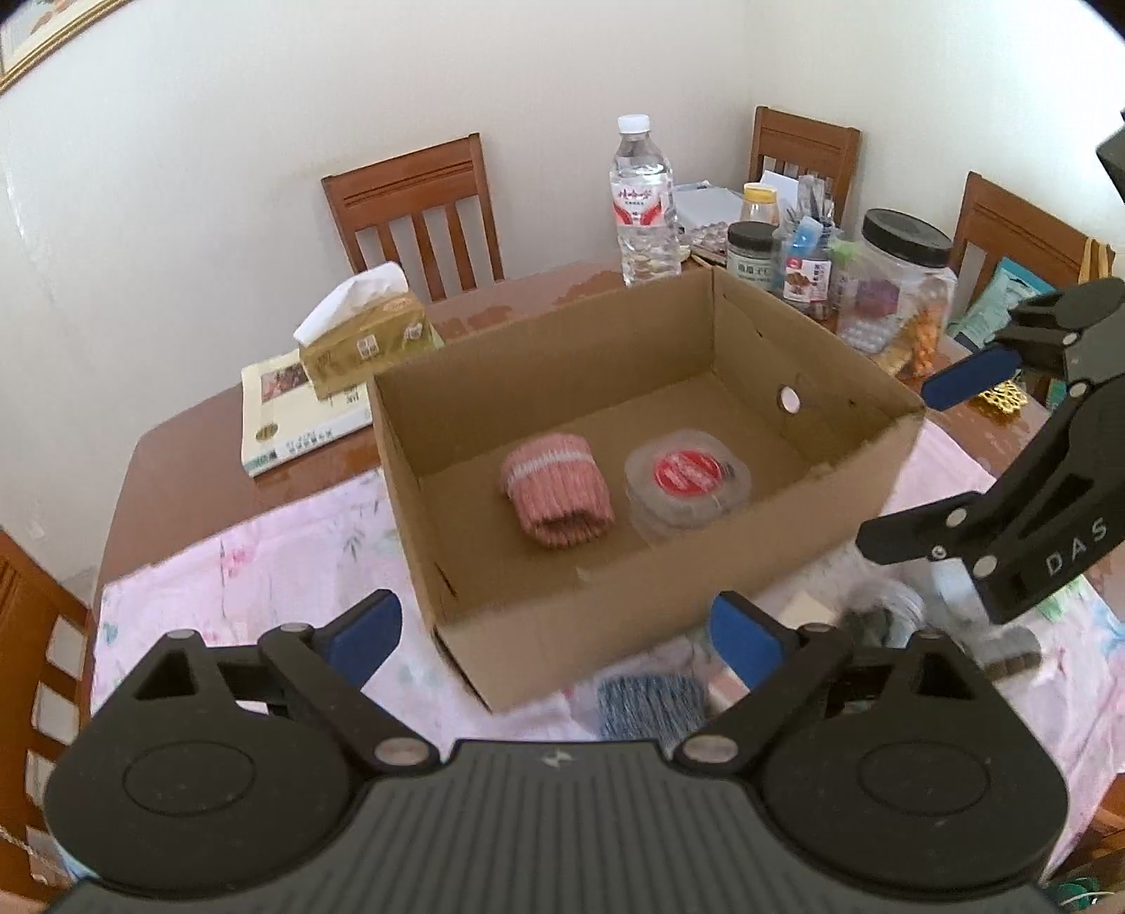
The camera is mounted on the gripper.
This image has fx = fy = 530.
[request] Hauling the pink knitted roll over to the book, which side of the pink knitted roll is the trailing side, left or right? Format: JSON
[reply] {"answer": "right"}
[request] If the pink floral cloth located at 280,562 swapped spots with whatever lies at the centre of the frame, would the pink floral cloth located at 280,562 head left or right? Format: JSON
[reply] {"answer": "right"}
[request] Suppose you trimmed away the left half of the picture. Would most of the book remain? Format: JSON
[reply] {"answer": "no"}
